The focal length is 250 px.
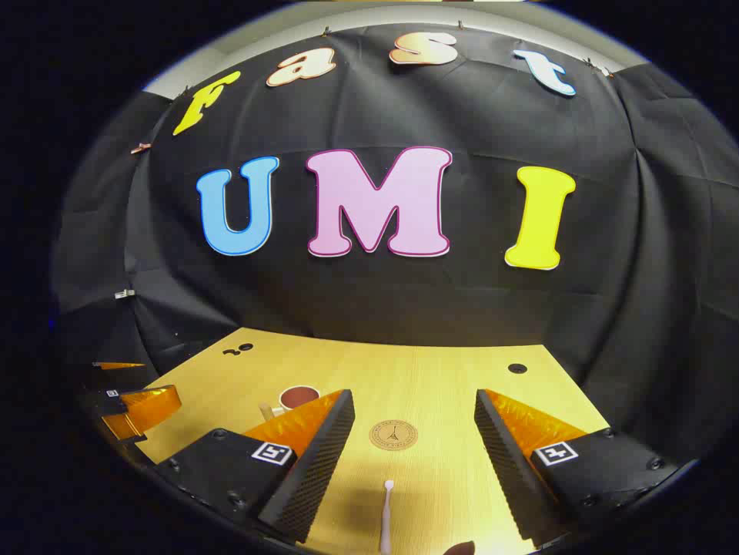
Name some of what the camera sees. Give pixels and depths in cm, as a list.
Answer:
- coaster [393, 435]: 35.4 cm

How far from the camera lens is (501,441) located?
74 mm

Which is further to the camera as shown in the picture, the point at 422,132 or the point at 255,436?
the point at 422,132

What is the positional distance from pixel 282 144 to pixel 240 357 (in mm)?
688

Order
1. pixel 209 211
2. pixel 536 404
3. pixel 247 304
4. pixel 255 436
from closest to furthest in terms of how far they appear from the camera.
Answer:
pixel 255 436, pixel 536 404, pixel 209 211, pixel 247 304

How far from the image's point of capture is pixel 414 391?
0.481m

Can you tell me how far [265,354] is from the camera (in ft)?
2.181

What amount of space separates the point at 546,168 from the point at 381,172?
0.425m

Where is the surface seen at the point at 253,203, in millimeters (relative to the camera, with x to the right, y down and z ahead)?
(-331, -234, 611)

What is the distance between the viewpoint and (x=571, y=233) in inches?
19.07

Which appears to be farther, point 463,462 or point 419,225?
point 419,225

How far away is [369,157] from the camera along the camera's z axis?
0.534 meters

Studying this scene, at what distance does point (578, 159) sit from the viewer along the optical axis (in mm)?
412

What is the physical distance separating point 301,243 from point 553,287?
2.300 feet

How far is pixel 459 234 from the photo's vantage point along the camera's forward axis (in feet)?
1.836

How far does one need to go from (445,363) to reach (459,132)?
672 mm

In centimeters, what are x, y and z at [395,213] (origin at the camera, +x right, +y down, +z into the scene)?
(5.9, -17.3, 57.4)

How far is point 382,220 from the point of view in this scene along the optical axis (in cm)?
58.1
